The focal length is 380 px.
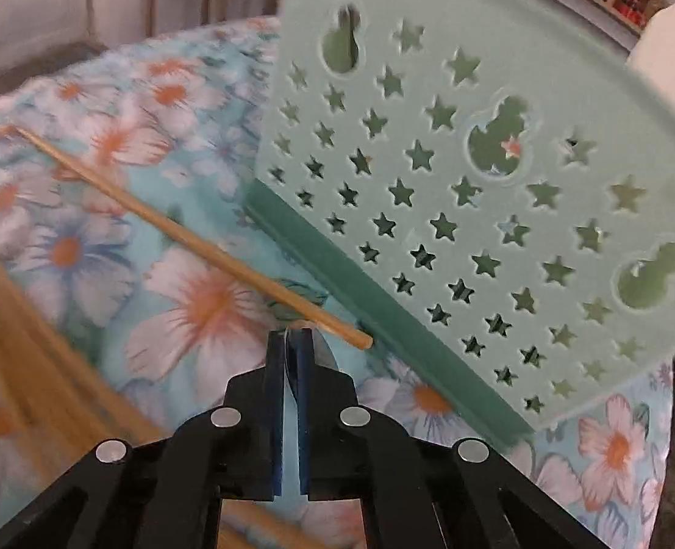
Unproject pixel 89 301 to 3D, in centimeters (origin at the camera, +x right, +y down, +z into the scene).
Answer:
(-9.3, 1.1, 11.9)

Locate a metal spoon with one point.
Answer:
(321,349)

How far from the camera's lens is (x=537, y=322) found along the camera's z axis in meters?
0.108

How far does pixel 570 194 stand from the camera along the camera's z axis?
3.26 inches

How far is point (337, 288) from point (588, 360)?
103 mm

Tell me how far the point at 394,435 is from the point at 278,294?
0.082 metres

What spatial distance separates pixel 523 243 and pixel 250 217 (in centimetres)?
11.7

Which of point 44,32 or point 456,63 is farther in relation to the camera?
point 44,32

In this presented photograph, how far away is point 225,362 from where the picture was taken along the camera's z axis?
0.405 ft

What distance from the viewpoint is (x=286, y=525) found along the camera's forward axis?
0.100m

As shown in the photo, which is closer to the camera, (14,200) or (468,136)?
(468,136)

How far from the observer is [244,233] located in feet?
0.510

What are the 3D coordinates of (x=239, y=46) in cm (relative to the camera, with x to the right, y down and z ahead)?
(-7.6, -18.7, 25.9)

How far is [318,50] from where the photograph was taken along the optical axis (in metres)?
0.109

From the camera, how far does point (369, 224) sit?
0.136 meters

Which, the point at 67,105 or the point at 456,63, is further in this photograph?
the point at 67,105

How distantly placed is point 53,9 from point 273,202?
65.82 inches

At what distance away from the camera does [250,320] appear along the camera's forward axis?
131mm
